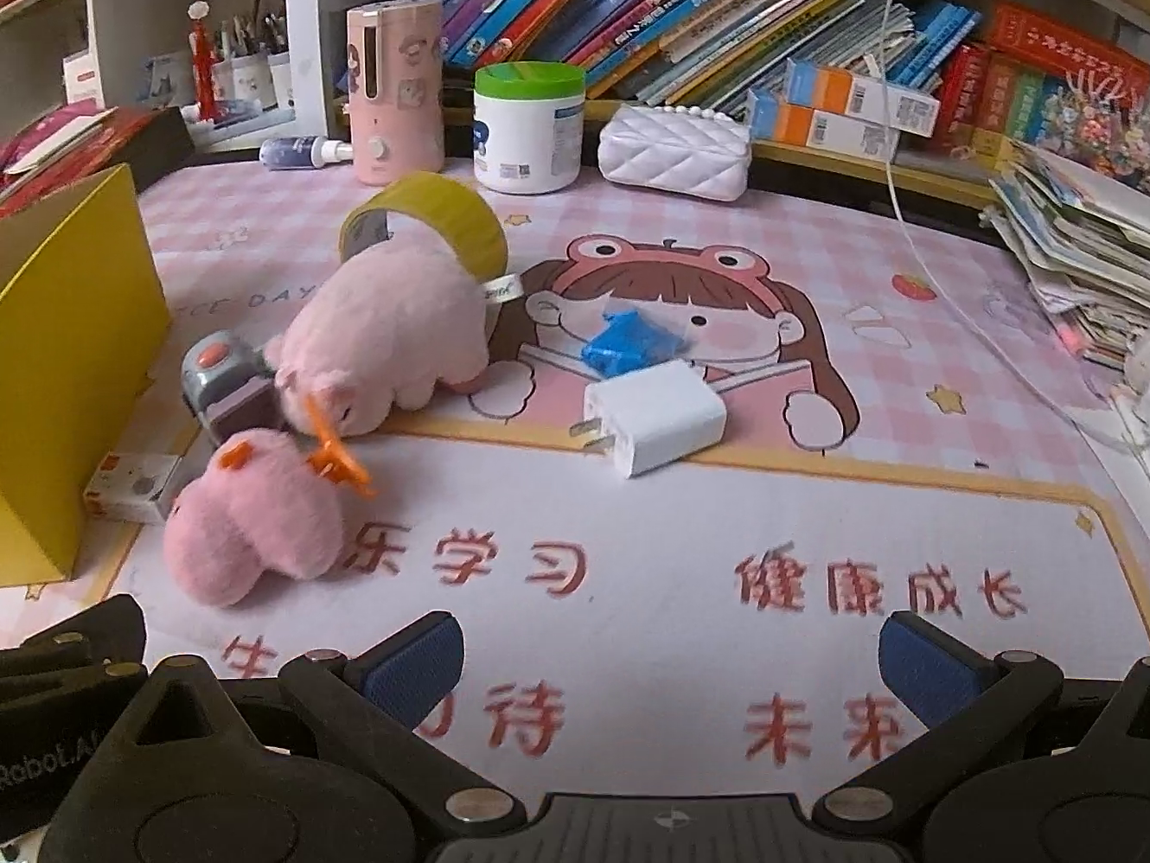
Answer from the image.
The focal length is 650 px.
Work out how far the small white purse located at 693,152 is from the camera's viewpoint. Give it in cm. 47.3 centimetres
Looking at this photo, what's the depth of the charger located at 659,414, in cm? 28.2 centimetres
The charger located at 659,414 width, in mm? 59 millimetres
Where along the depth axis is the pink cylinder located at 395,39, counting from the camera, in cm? 39.7 centimetres
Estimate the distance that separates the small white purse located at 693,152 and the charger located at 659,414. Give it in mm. 297 millimetres
